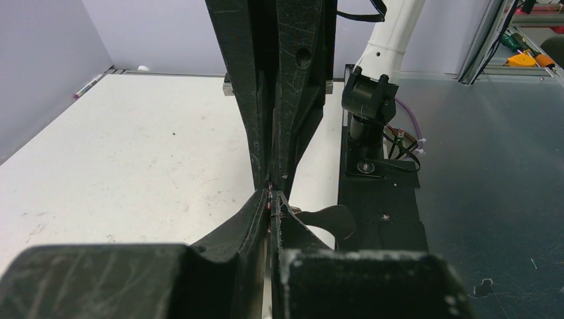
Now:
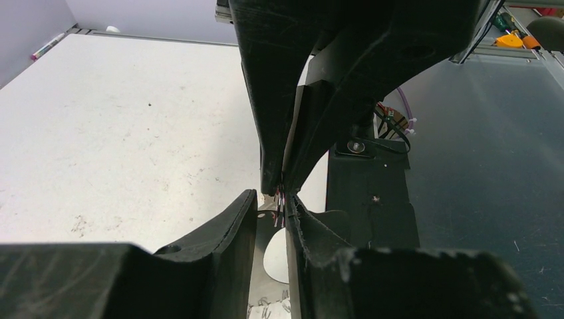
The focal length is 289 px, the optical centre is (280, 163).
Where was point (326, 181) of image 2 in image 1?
[337, 201]
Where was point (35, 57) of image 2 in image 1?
[77, 96]
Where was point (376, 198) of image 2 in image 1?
[385, 216]
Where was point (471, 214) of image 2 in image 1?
[484, 232]
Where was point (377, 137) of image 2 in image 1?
[387, 157]
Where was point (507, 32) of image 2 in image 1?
[519, 52]
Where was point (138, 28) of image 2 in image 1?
[165, 66]
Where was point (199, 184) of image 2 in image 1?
[217, 205]
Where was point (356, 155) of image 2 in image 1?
[366, 176]
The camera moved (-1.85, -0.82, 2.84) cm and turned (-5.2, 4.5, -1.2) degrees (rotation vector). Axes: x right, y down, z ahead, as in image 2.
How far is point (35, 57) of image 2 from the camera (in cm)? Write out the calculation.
In image 1: (77, 96)
Lens distortion: small
With the camera's turn undone = (77, 96) rotated by (5.2, -4.5, 1.2) degrees = (37, 58)
Disparity in x = 37 - 35 = 2 px, too small to triangulate
Depth: about 71.3 cm
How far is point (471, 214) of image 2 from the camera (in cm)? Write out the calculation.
In image 1: (484, 232)
Lens distortion: small
With the camera's turn undone = (484, 232) rotated by (5.2, -4.5, 1.2) degrees = (448, 206)
Disparity in x = 448 - 471 = -23 px
Pixels from centre = 448 - 280 = 168 px
Depth = (focal length * move right - pixels from centre * move ahead) / disparity = (289 * (-1.85) - 168 * 2.84) / (-23) = (-534.65 - 477.12) / (-23) = -1011.77 / (-23) = 44.0 cm
